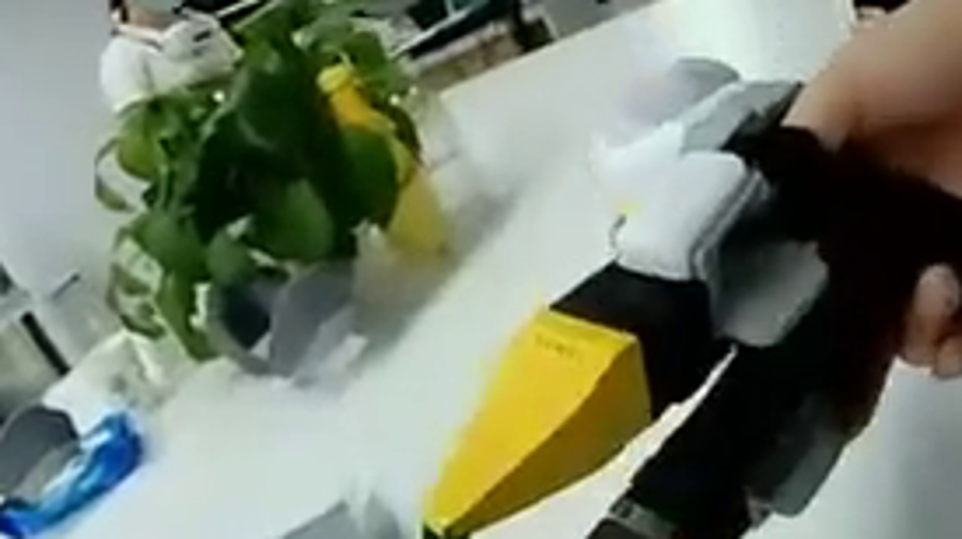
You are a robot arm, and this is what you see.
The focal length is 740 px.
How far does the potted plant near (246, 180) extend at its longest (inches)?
Around 15.1 in

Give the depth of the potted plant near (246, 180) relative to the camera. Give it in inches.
Around 25.4 in

